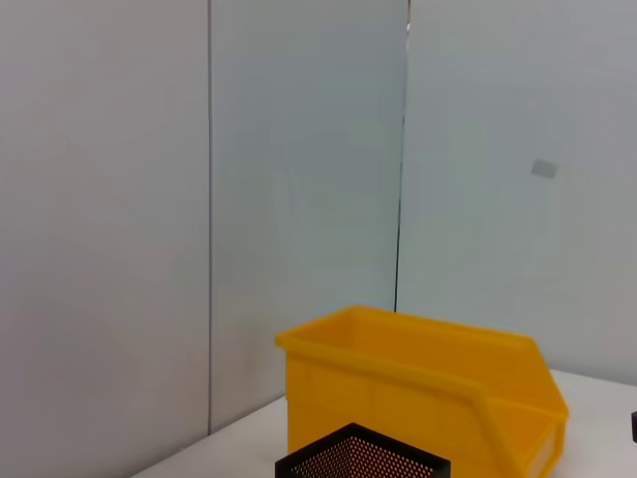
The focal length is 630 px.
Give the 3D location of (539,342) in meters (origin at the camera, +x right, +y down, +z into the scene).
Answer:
(0.300, 0.142, 0.868)

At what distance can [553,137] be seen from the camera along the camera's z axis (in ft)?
2.704

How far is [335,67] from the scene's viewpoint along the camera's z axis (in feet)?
2.468

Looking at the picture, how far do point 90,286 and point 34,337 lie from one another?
57 mm

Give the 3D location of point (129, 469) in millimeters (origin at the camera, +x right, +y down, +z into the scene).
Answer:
(-165, 201, 554)

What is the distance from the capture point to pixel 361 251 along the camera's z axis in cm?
85.5

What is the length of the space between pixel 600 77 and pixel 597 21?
0.067m

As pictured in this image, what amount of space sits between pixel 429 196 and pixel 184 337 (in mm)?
462

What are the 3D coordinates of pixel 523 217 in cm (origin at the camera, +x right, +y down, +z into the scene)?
(27.6, -2.9, 85.7)

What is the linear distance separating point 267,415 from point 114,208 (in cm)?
29.2

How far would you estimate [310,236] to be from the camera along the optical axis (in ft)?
2.453

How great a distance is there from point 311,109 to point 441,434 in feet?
1.293

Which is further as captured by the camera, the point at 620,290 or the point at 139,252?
the point at 620,290

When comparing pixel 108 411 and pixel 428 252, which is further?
pixel 428 252

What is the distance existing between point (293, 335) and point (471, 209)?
42.8 cm

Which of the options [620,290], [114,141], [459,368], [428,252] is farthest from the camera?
[428,252]

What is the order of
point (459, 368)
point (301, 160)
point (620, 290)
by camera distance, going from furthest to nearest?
point (620, 290) > point (301, 160) > point (459, 368)

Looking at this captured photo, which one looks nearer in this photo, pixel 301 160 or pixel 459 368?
pixel 459 368

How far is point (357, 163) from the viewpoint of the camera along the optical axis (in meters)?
0.821

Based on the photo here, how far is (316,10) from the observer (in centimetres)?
71.1

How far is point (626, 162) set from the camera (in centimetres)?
78.7

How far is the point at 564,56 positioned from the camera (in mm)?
806

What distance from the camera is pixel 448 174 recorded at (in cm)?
90.0
